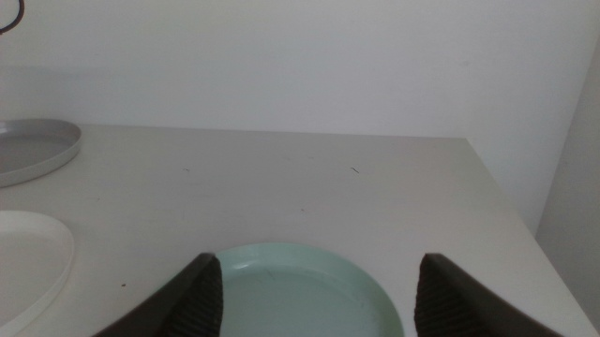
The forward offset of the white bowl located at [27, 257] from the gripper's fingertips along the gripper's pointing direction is 22.5 centimetres.
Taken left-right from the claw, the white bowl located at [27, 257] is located 24.9 centimetres to the left.
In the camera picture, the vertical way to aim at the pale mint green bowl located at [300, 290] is down.
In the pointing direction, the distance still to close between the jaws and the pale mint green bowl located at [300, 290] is 18.7 centimetres.
